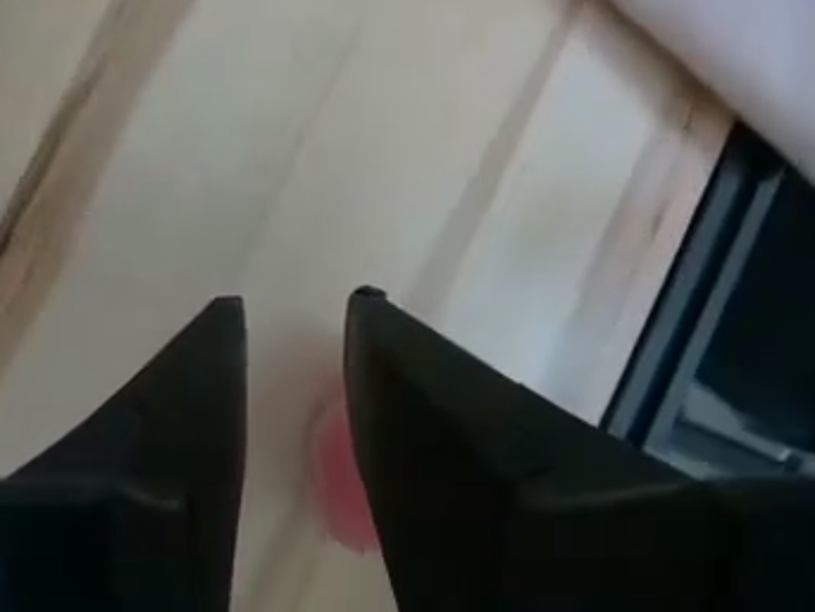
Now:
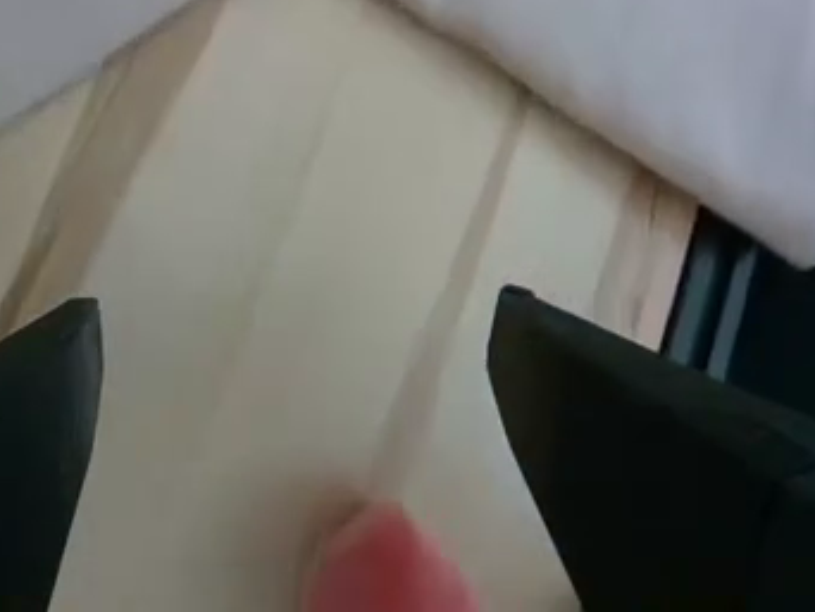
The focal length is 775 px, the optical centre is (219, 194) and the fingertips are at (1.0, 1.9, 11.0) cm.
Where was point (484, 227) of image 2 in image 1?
[523, 119]
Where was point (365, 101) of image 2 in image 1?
out of view
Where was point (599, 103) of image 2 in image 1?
[656, 2]
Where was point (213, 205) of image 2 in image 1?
[257, 65]
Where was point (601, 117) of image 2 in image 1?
[655, 19]
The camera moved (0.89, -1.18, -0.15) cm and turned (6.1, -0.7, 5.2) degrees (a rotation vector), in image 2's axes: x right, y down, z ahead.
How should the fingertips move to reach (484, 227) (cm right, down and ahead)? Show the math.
Same point in image 1: (523, 119)
Lens distortion: small
Without the rotation = (523, 119) rotated by (-6.1, 0.7, -5.2) degrees = (528, 174)
Parallax in y = 174 - 227 = -53 px
Pixels from centre = 174 - 194 = -20 px
Depth = (focal length · move down - pixels from centre · move ahead) / parallax = (775 · (-1.18) - (-20) · (-0.15)) / (-53) = (-914.5 - 3) / (-53) = -917.5 / (-53) = 17.3 cm
Right of the camera = (x - centre x) · depth / focal length = (484 - 219) · 17.3 / 775 = 5.9 cm
Down from the camera = (y - centre y) · depth / focal length = (227 - 194) · 17.3 / 775 = 0.7 cm
Offset = (right, down, depth) - fingertips = (5.9, 0.7, 17.3) - (1.0, 1.9, 11.0) = (4.9, -1.2, 6.3) cm
Between the fingers? no
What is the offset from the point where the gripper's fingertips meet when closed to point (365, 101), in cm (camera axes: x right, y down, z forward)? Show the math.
Same point in image 1: out of view, so can't triangulate
Depth ≈ 15.8 cm
Right of the camera = (x - centre x) · depth / focal length = (365 - 219) · 15.8 / 775 = 3.0 cm
Down from the camera = (y - centre y) · depth / focal length = (101 - 194) · 15.8 / 775 = -1.9 cm
Offset = (right, down, depth) - fingertips = (3.0, -1.9, 15.8) - (1.0, 1.9, 11.0) = (2.0, -3.8, 4.8) cm
Between the fingers? no
